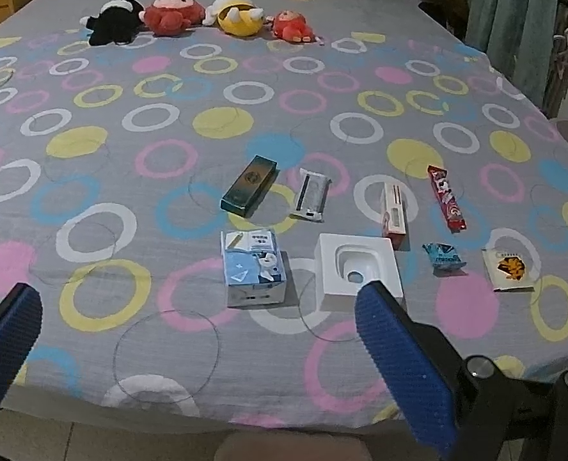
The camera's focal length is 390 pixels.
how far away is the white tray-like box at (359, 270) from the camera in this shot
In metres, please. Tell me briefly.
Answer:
0.481 metres from the camera.
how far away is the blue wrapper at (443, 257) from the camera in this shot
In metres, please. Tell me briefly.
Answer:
0.482 metres from the camera.
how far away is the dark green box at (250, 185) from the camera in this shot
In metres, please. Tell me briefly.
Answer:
0.552 metres from the camera.
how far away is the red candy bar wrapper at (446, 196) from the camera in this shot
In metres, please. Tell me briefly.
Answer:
0.570 metres from the camera.
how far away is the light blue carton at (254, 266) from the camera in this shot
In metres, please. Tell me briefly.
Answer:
0.420 metres from the camera.
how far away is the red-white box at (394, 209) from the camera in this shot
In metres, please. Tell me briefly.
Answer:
0.527 metres from the camera.
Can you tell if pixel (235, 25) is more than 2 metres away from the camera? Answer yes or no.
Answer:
no
